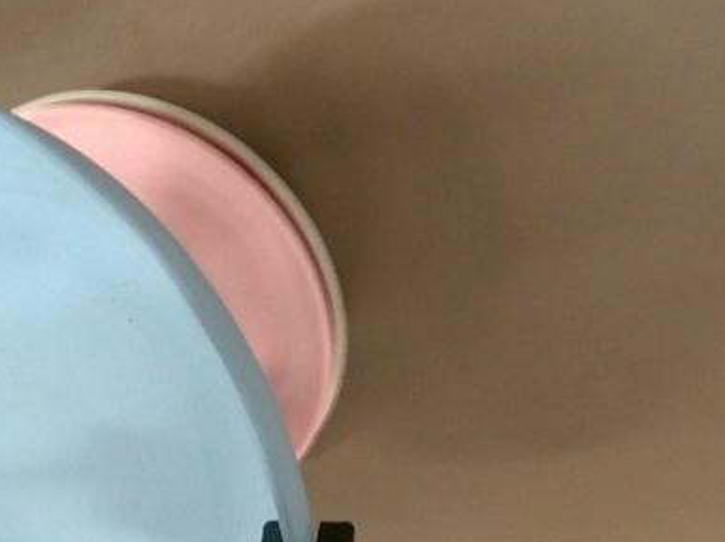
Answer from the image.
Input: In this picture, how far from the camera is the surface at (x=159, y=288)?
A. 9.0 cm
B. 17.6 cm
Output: B. 17.6 cm
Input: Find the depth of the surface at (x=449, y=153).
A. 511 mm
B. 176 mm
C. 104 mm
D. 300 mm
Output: D. 300 mm
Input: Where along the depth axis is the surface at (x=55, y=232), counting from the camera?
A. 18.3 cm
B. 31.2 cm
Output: A. 18.3 cm
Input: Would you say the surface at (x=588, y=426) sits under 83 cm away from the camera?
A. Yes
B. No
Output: A. Yes
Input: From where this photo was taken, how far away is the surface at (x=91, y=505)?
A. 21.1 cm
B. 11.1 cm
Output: A. 21.1 cm
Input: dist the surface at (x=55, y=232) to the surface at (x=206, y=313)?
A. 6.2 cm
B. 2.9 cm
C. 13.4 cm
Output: A. 6.2 cm
